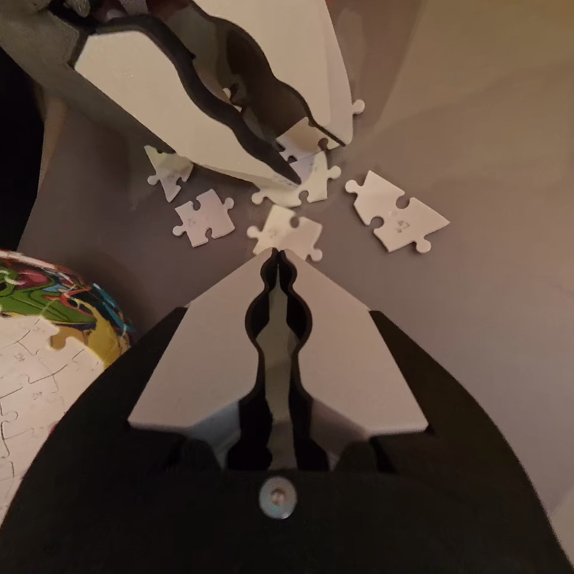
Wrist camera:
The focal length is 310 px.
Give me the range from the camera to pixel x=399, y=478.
Depth: 54mm.
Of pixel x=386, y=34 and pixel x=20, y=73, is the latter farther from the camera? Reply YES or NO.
YES
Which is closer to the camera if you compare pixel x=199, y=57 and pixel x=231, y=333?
Pixel x=231, y=333 sits closer.
